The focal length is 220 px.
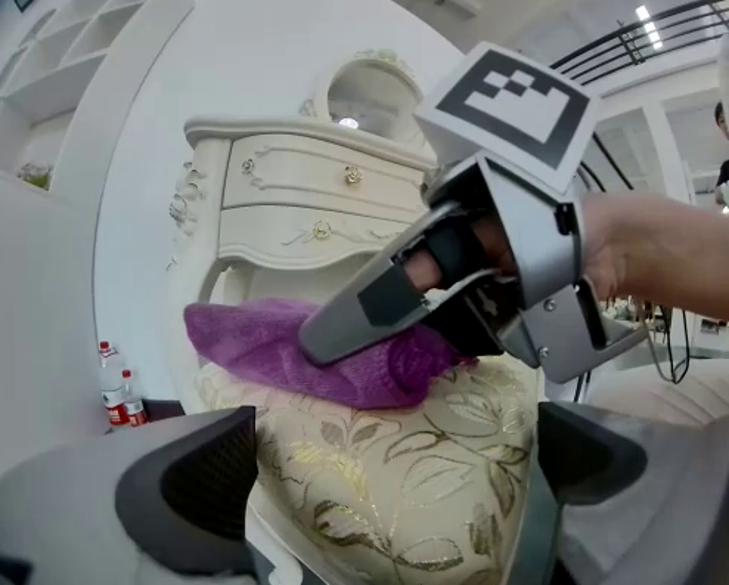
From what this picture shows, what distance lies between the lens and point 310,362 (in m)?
0.132

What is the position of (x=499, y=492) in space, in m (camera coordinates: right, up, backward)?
(0.044, -0.070, -0.051)

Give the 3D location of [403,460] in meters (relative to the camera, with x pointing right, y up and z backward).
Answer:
(0.012, -0.062, -0.069)

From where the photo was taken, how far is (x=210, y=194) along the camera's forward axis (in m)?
0.313

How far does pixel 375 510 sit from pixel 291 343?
0.102m

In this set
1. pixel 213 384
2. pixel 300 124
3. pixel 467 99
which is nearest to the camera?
pixel 467 99

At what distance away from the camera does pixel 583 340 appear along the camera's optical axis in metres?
0.085

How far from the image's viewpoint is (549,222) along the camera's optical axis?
7.3 cm

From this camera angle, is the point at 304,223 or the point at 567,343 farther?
the point at 304,223

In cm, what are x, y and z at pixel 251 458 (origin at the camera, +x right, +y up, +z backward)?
(-4.8, -6.5, -7.4)

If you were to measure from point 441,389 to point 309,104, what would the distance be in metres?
0.991

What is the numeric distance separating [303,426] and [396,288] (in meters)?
0.078

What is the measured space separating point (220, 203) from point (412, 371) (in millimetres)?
376

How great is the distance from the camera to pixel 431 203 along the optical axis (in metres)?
0.098

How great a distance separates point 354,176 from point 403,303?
12.89 inches

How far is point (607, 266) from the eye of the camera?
0.081 metres

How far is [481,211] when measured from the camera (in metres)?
0.096

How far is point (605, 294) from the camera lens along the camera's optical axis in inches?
3.36

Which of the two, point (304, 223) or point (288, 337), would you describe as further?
point (304, 223)

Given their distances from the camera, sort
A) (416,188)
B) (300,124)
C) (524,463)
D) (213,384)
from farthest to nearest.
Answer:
(416,188) > (300,124) > (213,384) > (524,463)

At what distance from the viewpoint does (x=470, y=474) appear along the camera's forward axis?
0.191ft

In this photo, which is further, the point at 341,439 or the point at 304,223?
the point at 304,223

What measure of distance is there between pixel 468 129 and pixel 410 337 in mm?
113
